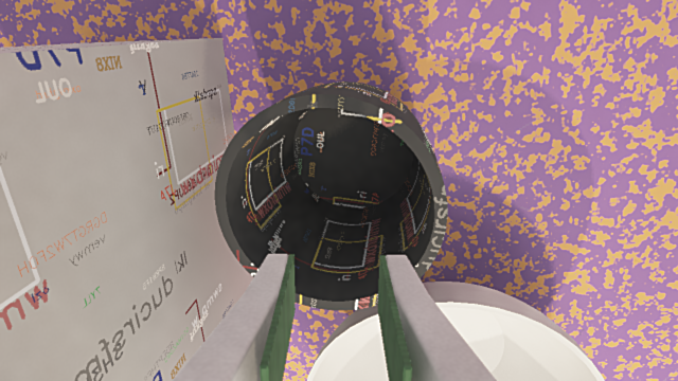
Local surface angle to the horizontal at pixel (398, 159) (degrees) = 0
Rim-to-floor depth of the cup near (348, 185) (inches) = 2.9
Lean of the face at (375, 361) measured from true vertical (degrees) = 46
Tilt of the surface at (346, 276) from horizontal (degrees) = 89
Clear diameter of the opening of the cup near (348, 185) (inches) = 2.9
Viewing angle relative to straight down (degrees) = 23
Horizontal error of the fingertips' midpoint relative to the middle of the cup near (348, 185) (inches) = 0.4
